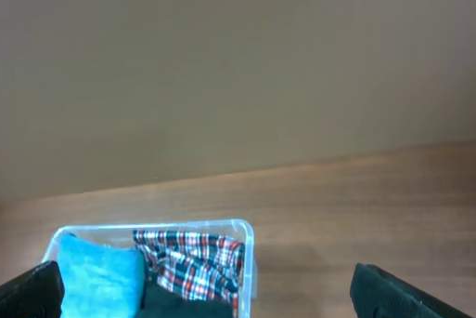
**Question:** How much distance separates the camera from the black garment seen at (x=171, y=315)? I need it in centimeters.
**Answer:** About 39.4 centimeters.

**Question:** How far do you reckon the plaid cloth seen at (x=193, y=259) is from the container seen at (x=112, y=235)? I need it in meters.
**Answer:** About 0.173 meters.

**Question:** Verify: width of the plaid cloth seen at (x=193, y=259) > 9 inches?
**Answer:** No.

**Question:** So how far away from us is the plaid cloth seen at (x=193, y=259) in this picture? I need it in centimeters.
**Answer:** About 46.2 centimeters.

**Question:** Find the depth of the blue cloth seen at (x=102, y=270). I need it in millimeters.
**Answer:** About 493 millimeters.

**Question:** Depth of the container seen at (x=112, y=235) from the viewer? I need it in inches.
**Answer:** About 21.4 inches.

